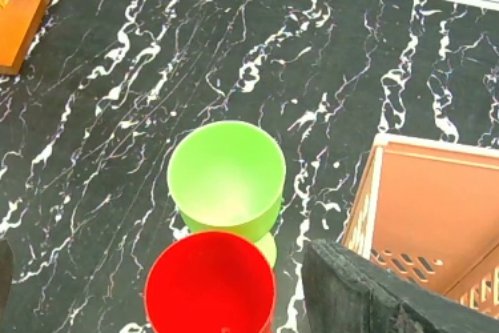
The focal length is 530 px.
How far apart sideways are the gripper tips and the salmon-pink lattice basket at (494,228), and in what direction?
right by 179 millimetres
What advance is still needed to bring the fingertips level with the salmon-pink lattice basket at (494,228)?
approximately 78 millimetres
